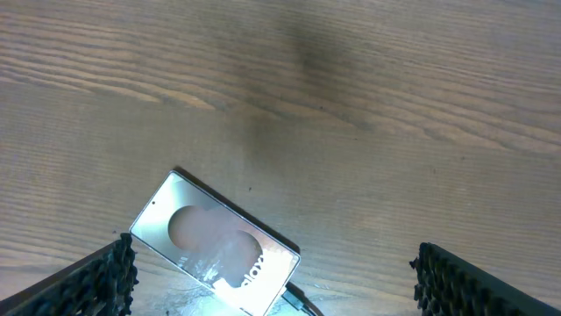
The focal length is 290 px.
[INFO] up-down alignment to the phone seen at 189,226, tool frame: Down: 12 centimeters.
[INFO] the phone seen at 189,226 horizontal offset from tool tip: Left: 9 centimeters.
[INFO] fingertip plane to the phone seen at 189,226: 16 centimeters.
